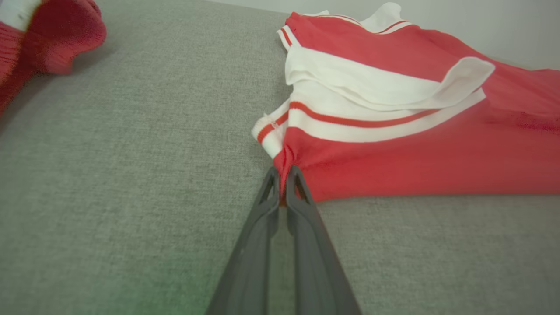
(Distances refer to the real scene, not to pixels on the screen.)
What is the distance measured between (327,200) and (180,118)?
4.03 inches

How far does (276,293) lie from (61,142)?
138 millimetres

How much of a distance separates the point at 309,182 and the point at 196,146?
68mm

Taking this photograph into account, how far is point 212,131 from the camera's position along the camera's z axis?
13.0cm

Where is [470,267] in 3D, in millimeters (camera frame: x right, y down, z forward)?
(105, 55, 111)

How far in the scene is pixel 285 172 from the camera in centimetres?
10.4

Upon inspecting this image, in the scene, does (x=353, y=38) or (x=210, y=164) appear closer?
(x=210, y=164)

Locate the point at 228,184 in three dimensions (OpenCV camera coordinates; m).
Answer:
(-0.027, 0.009, 0.114)

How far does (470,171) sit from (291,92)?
0.453ft

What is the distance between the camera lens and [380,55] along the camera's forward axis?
0.208 metres

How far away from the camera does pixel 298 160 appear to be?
116 millimetres

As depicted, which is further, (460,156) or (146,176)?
(460,156)

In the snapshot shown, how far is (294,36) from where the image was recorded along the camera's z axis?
0.204m

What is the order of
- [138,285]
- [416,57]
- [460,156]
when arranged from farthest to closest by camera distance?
[416,57] > [460,156] > [138,285]

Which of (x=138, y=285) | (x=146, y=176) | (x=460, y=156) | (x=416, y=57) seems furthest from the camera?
(x=416, y=57)

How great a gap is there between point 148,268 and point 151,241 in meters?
0.012

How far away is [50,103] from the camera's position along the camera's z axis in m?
0.125

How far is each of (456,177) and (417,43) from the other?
0.658 ft

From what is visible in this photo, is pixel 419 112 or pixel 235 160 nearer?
pixel 235 160

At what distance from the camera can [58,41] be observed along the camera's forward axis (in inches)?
4.99

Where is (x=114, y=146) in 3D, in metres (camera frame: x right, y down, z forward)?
(-0.091, -0.012, 0.116)

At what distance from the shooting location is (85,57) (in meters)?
0.153

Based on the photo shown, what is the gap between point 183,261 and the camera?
0.305 ft
